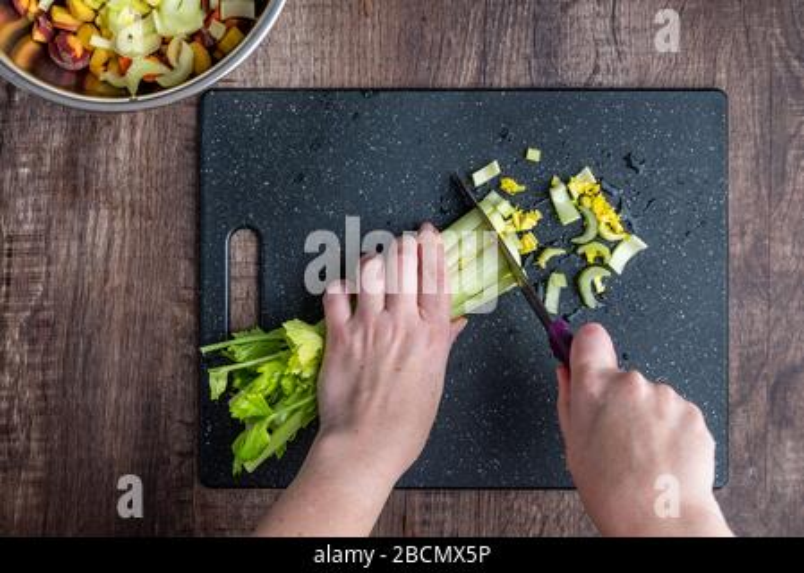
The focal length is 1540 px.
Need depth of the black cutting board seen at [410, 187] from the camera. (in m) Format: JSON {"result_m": 1.080}
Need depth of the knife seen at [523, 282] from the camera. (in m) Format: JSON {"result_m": 1.056}
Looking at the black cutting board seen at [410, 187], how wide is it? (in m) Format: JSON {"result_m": 0.370}
